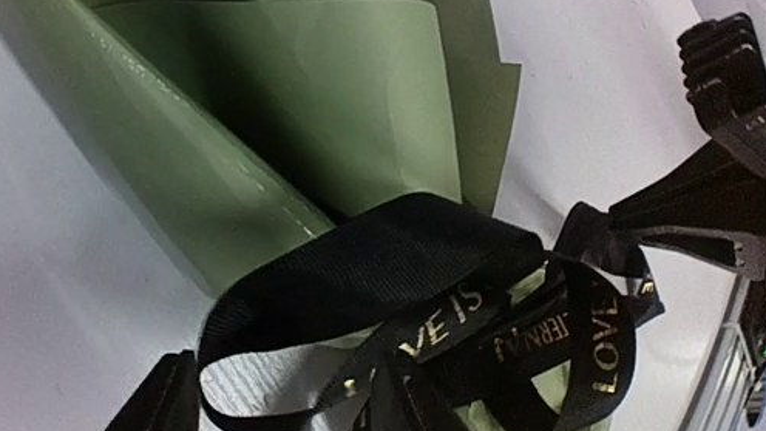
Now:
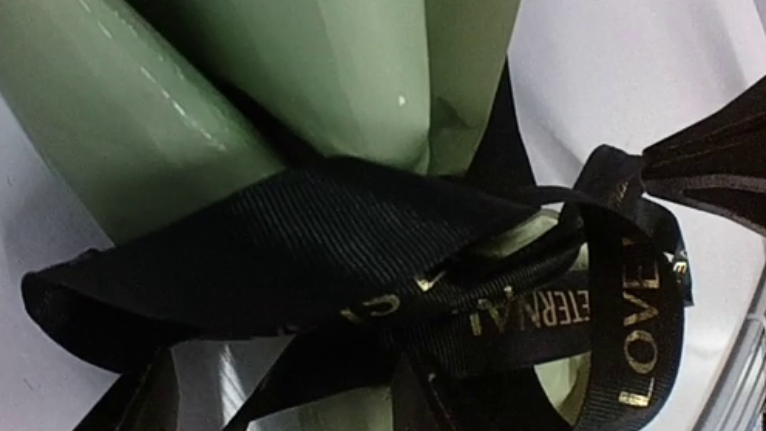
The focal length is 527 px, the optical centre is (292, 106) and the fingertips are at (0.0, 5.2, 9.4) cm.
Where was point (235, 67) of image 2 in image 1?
[329, 191]
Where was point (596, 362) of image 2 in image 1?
[574, 365]
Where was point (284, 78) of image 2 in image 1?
[367, 197]
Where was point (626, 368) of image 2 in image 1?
[595, 367]
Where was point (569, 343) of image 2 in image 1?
[558, 355]
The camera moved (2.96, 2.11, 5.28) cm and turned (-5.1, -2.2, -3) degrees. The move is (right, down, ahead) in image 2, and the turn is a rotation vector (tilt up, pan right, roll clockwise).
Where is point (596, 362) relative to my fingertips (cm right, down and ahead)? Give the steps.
Same point in image 1: (574, 365)
Lens distortion: too large to triangulate
Estimated depth: about 9.0 cm
Right of the camera: about 6.5 cm
Down from the camera: about 5.5 cm
From the fingertips = (right, down, depth) - fingertips = (6.5, 5.5, 9.0) - (0.0, 5.2, 9.4) = (6.5, 0.3, -0.4) cm
If I closed now, would that point be between the fingertips? no
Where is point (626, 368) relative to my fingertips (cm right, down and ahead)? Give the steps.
Same point in image 1: (595, 367)
Lens distortion: too large to triangulate
Estimated depth: about 8.8 cm
Right of the camera: about 7.2 cm
Down from the camera: about 5.6 cm
From the fingertips = (right, down, depth) - fingertips = (7.2, 5.6, 8.8) - (0.0, 5.2, 9.4) = (7.2, 0.4, -0.6) cm
If I closed now, would that point be between the fingertips? no
